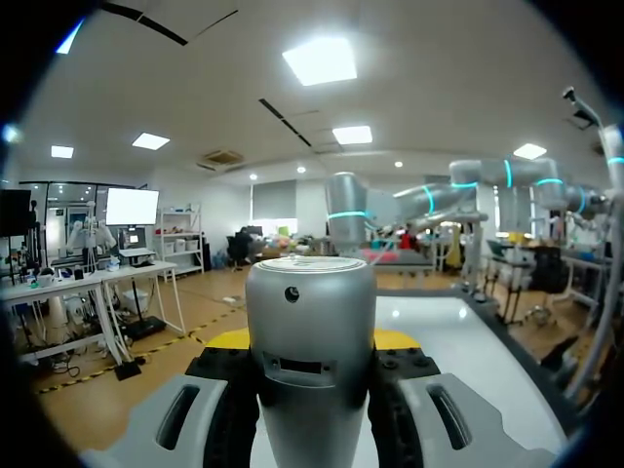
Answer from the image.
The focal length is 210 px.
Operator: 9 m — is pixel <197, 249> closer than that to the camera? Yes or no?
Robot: yes
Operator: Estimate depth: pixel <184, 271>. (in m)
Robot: 3.90
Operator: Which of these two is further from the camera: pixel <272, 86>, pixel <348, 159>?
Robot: pixel <348, 159>
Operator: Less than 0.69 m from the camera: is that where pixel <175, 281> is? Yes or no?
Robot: no
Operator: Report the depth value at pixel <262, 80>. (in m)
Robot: 1.67
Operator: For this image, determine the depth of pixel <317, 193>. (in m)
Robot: 5.23
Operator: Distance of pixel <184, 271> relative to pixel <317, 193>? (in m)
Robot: 3.76
